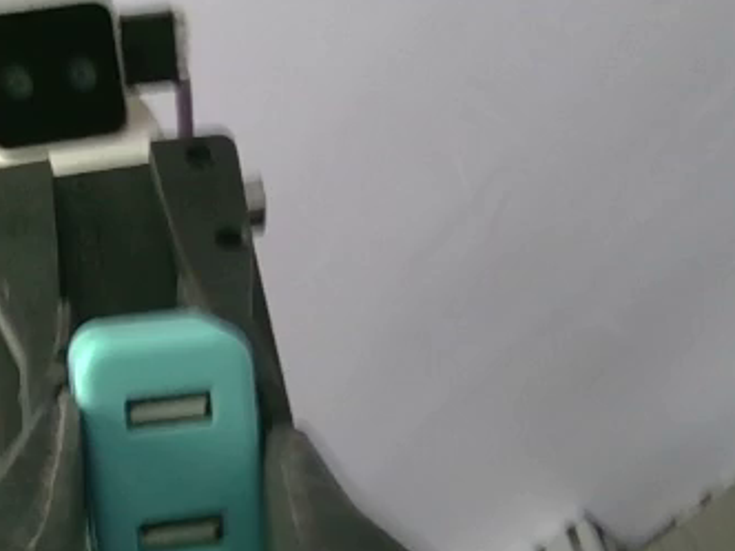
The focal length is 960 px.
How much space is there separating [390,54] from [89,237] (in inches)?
16.47

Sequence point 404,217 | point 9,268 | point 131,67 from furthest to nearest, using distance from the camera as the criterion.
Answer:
1. point 404,217
2. point 131,67
3. point 9,268

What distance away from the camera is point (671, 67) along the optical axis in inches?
25.14

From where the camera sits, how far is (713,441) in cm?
73.0

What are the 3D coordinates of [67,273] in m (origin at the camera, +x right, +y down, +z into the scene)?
(-0.076, -0.001, 0.235)

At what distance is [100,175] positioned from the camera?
24.6 centimetres

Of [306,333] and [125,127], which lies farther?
[306,333]

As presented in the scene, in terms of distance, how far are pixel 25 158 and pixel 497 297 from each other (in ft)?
1.52

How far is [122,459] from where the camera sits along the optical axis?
12.9 centimetres

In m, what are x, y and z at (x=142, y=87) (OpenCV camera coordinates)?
(-0.065, -0.054, 0.271)

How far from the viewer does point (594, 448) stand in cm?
73.1

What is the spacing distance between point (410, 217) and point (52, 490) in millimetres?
572

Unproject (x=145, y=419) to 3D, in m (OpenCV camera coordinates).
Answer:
(-0.031, 0.020, 0.131)

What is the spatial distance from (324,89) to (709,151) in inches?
9.79

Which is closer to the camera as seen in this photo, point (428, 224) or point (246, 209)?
point (246, 209)

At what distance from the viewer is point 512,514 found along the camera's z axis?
74.9 cm

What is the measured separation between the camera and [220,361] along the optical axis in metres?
0.13

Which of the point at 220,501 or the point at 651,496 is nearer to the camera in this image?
the point at 220,501

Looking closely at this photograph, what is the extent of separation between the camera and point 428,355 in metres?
0.70

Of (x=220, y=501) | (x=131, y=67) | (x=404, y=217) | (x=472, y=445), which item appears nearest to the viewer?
(x=220, y=501)

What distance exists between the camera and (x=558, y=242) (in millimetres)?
676

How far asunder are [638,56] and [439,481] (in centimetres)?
32.8

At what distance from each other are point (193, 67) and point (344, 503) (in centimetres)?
55.5
